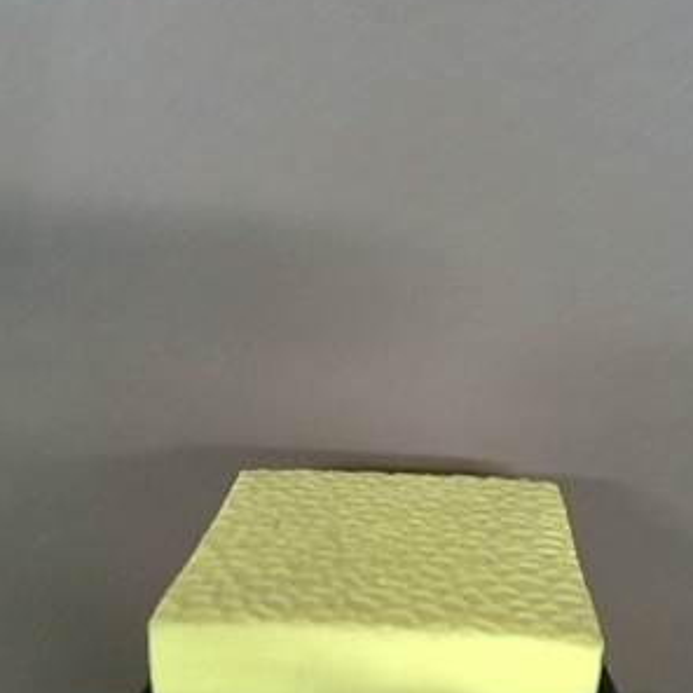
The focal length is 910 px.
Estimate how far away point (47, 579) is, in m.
0.202
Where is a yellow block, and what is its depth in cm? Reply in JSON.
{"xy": [375, 645], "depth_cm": 11.3}
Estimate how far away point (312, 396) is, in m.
0.193
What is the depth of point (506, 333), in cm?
18.9
